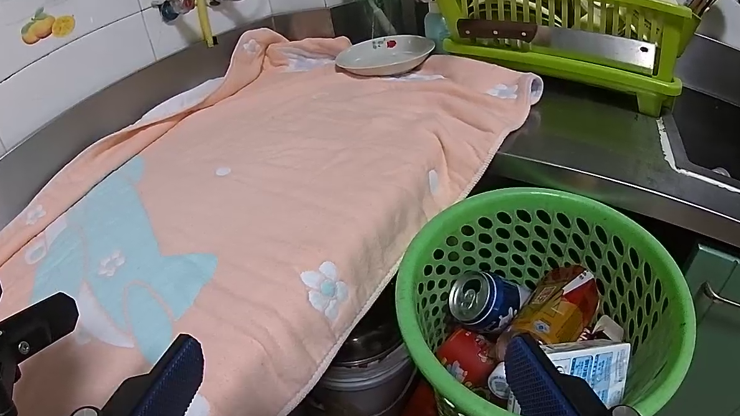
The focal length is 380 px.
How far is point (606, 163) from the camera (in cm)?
35.0
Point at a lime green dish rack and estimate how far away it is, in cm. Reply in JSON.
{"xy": [544, 2], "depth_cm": 42.7}
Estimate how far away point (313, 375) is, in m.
0.26
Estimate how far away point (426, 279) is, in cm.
34.9
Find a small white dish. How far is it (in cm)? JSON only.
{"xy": [377, 65], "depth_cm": 62.9}
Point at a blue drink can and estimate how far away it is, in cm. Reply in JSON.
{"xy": [484, 301], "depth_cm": 36.0}
